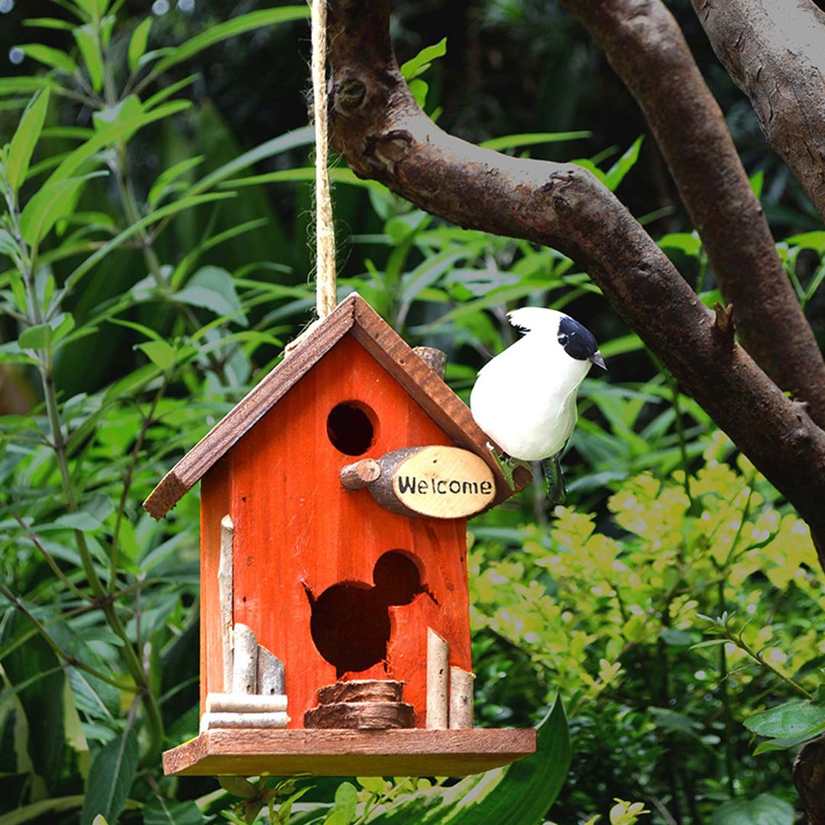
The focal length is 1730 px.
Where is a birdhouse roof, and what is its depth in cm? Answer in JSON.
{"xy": [299, 365], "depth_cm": 72.2}
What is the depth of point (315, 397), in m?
0.738
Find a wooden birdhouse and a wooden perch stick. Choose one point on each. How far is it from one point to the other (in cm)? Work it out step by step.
Wooden birdhouse: at (339, 568), depth ≈ 72.1 cm
Wooden perch stick: at (226, 596), depth ≈ 70.5 cm
Gap across the image ≈ 4.7 cm
Depth gap = 72.1 − 70.5 = 1.6 cm
Distance = √(gap across the image² + depth gap²) = √(4.7² + 1.6²) = 5.0 cm
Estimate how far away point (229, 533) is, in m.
0.711
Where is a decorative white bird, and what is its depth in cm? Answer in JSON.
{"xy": [535, 386], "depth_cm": 70.2}
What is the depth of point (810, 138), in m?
0.745
